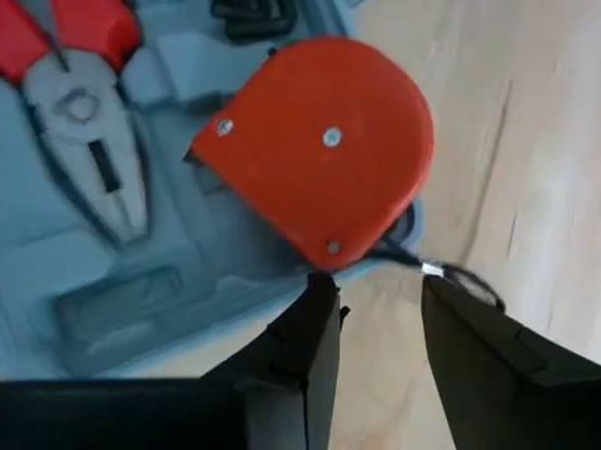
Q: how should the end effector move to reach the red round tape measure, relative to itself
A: left 1.9 cm; up 3.8 cm; forward 1.4 cm
